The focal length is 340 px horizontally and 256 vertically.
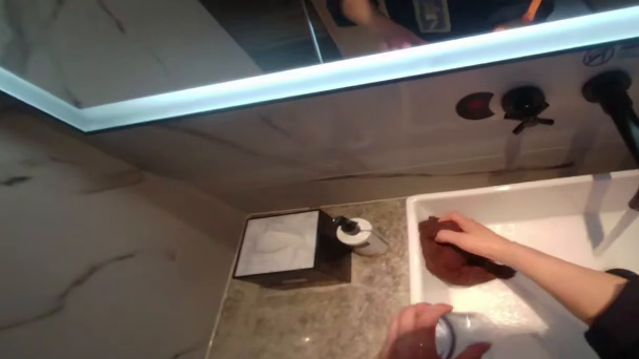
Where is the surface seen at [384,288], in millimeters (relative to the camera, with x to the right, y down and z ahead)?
(115, 268, 599)

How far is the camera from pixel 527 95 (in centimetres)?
39.1

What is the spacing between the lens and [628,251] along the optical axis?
41.7 centimetres

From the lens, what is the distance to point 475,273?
18.15 inches

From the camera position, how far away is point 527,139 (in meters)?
0.486

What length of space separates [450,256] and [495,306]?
0.130 meters

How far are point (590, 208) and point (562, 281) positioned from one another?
26.1cm

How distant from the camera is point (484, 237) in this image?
39.0 cm

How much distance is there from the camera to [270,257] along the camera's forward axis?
0.591 m

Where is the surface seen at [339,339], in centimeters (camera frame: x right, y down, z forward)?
(3.1, 37.2, 57.6)

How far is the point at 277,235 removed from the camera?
61.2cm

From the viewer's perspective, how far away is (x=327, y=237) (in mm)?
692

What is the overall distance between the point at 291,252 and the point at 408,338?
12.21 inches

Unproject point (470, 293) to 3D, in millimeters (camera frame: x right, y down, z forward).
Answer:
(230, 240, 475)

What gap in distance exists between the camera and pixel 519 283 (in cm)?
45.8
